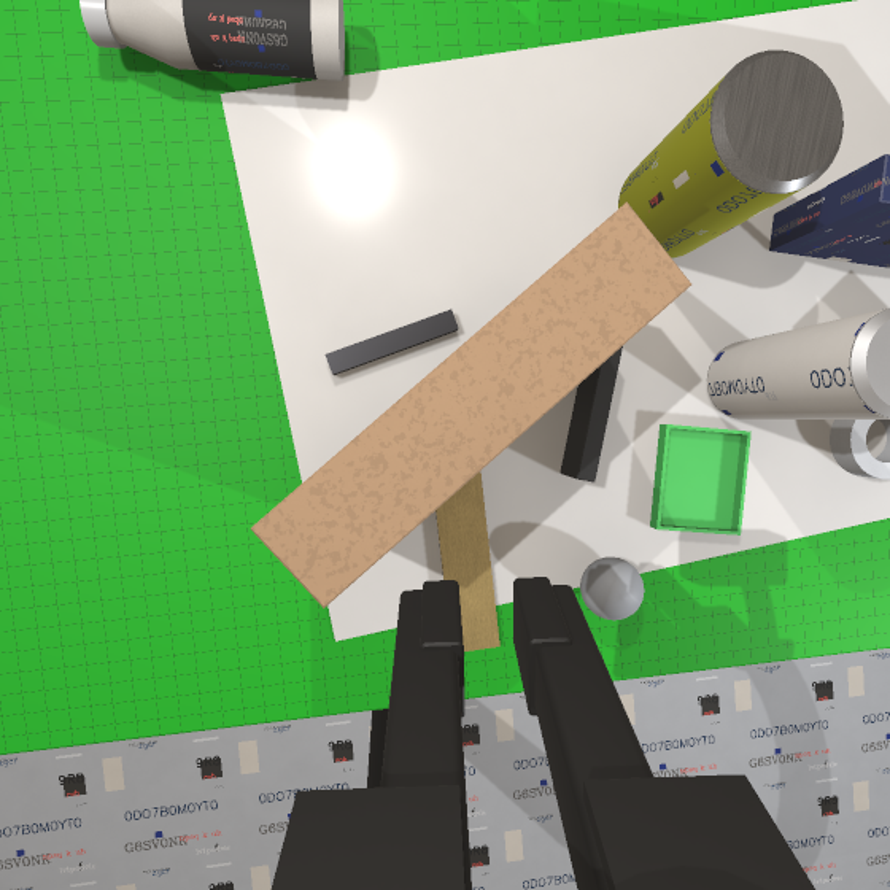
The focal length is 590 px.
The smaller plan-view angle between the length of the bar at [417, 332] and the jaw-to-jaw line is 19°.
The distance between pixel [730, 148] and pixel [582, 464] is 17.9 cm.
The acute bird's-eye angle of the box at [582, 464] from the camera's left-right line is 79°.
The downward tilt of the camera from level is 84°.
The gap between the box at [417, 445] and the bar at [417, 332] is 1.2 cm.
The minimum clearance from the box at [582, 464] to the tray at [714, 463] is 5.0 cm.
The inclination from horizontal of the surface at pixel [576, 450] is 88°.
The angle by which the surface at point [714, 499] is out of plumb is 90°.
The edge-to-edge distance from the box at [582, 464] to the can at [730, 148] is 6.5 cm.
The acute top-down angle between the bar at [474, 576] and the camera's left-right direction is 84°.
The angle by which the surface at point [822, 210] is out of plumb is 0°.
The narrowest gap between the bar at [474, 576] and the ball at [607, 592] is 5.6 cm.
